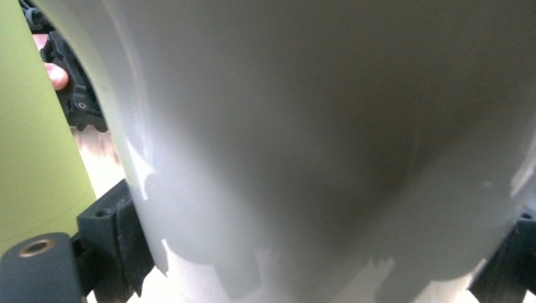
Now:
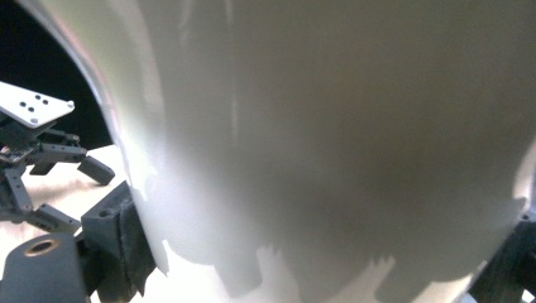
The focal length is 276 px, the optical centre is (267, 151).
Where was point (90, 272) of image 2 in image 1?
on the gripper
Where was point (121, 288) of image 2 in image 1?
on the gripper
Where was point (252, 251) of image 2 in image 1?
moved
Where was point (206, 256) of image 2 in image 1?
moved
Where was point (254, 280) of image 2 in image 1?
moved
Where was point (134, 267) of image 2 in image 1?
on the gripper
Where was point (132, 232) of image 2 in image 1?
on the gripper
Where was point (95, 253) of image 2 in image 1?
on the gripper
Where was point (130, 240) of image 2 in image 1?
on the gripper
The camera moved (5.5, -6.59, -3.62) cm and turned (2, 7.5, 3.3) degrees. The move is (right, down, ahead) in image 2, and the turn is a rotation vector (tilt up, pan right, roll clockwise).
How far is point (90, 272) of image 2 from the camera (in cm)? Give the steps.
Match in image 1: it moves with the camera, so can't triangulate
Estimated depth ≈ 6.5 cm
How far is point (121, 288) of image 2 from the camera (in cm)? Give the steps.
Match in image 1: it moves with the camera, so can't triangulate
Estimated depth ≈ 7.0 cm
